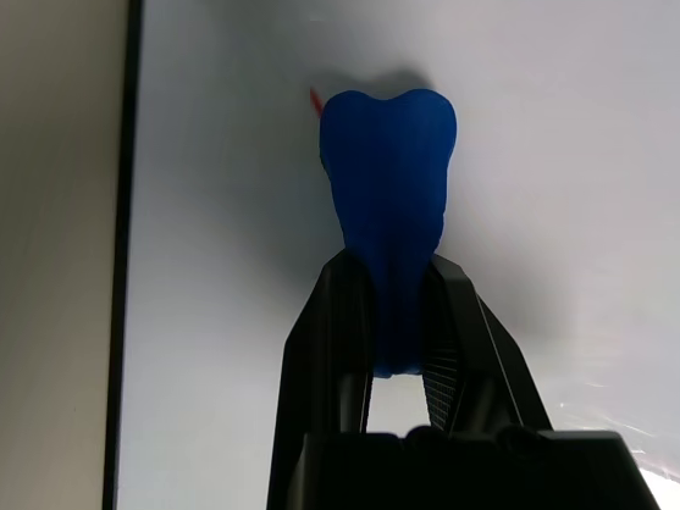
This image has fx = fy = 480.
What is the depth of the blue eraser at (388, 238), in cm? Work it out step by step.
True size ~ 7.0 cm
Edges: (388, 100), (388, 376)
Size in pixels = 376 - 100 = 276 px
Depth = focal length * true size / size in pixels = 480 * 7.0 / 276 = 12.2 cm
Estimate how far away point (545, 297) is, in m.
0.154
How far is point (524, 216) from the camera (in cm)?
14.7
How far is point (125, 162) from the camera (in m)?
0.138
